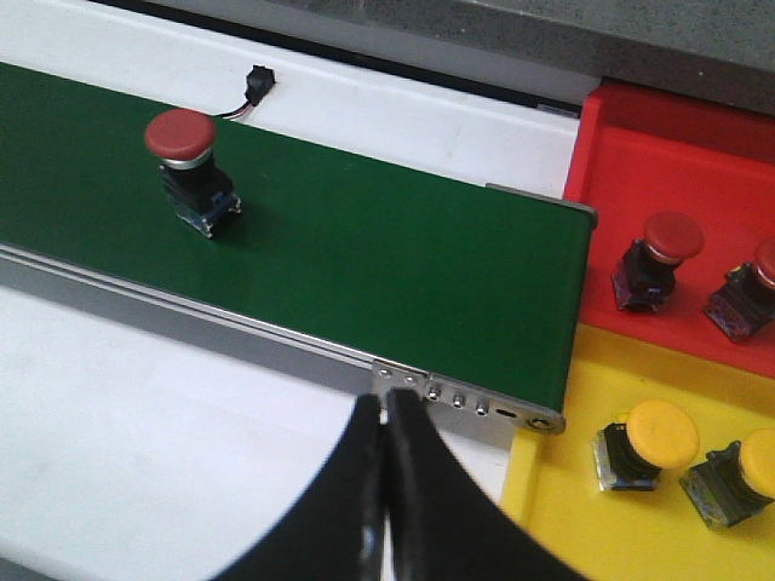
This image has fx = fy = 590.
Input: With a dark bar growing down from the image's top, would the yellow button at (662, 435) stay uncovered longer than the red button at (182, 133)?
Output: Yes.
Input: Looking through the camera, which side of the red button at (182, 133) does the yellow button at (662, 435) sit on, left or right?
Output: Right.
Input: Looking at a see-through print of this image from behind, is the yellow button at (662, 435) to the left or right of the red button at (182, 133)?
Output: Left.
Input: If the photo were a map with north at the top, would the red button at (182, 133) be north of the yellow button at (662, 435)?
Output: Yes.
